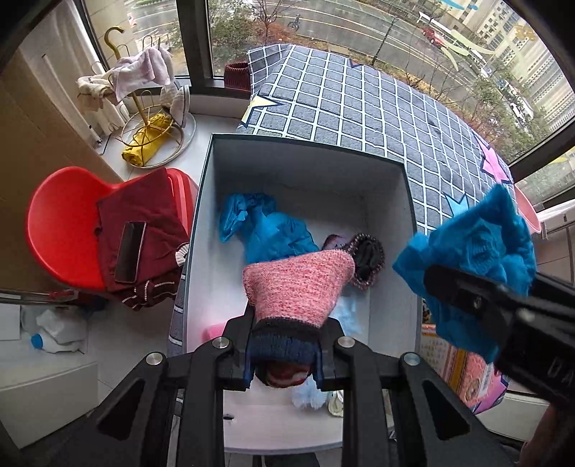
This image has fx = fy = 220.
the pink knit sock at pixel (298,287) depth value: 8.4 centimeters.
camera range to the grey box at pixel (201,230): 18.1 centimeters.
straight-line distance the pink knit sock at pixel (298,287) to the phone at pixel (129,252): 53.5 centimeters.
